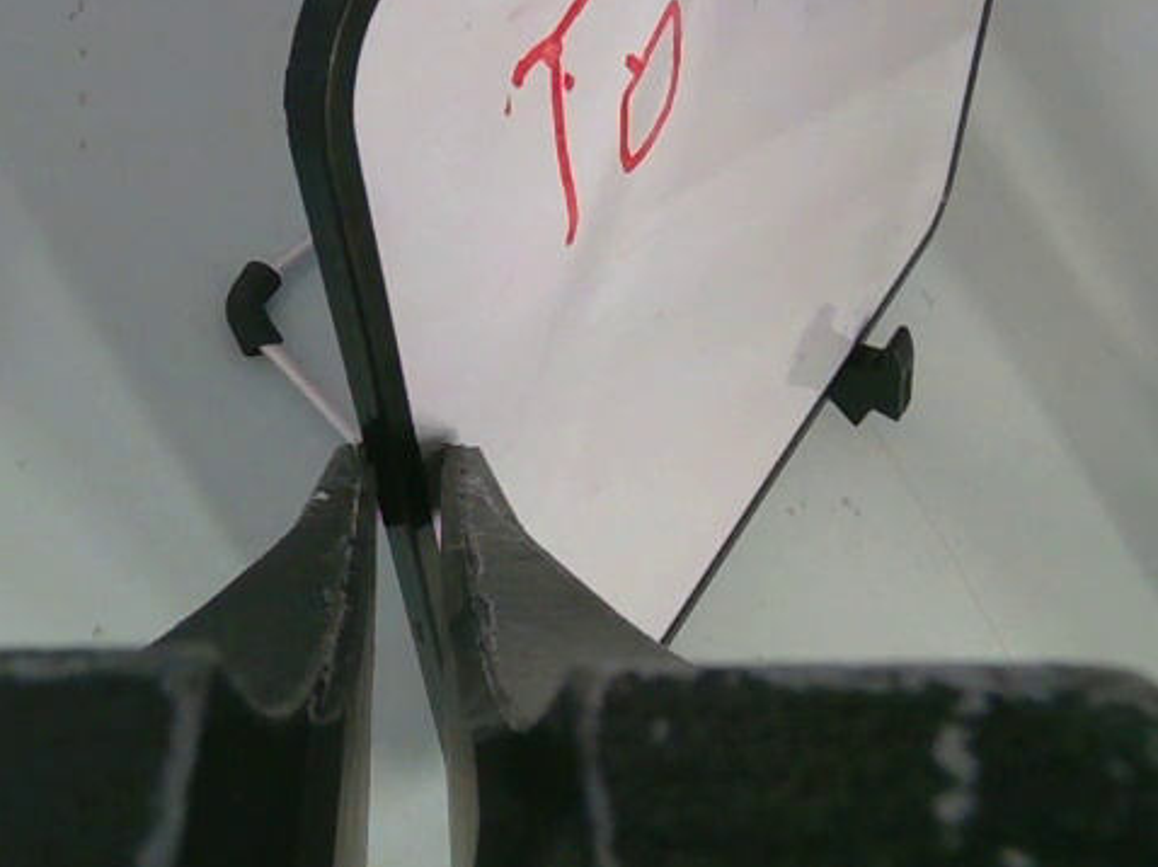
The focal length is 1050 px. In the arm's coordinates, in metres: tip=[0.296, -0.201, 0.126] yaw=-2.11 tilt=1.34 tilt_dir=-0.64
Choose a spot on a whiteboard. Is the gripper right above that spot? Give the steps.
Whiteboard: at (631, 69)
Where the gripper would land: (229, 627)
Offset right in the picture ≈ 0.023 m
Offset up in the picture ≈ 0.059 m
Picture right, in the arm's axes = (cos(yaw), sin(yaw)) = (cos(-2.11), sin(-2.11)) = (-0.513, -0.858)
Picture up, in the arm's axes = (-sin(yaw), cos(yaw)) = (0.858, -0.513)
Move = offset right * picture right + offset up * picture up = 0.023 * (-0.513, -0.858) + 0.059 * (0.858, -0.513) = (0.039, -0.050) m
Goal = tip + move = (0.296, -0.201) + (0.039, -0.050) = (0.335, -0.251) m
Length of the move = sqrt(0.039^2 + (-0.050)^2) = 0.063 m
Lined up (within 0.02 m)? 0.063 >= 0.02, so no
